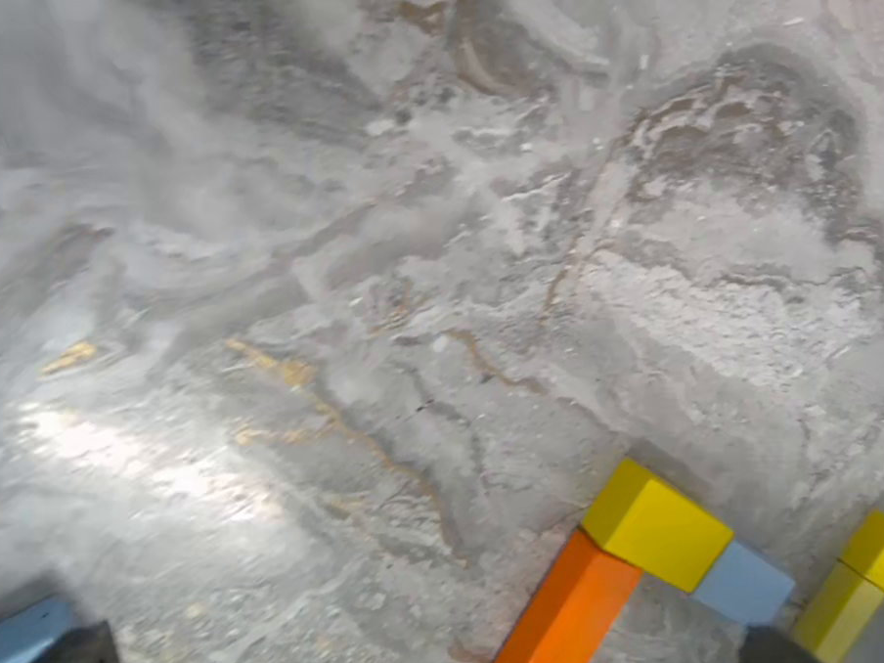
Is the breadth of the small yellow block @ (646, 521) smaller than 10 mm? (yes/no)
No.
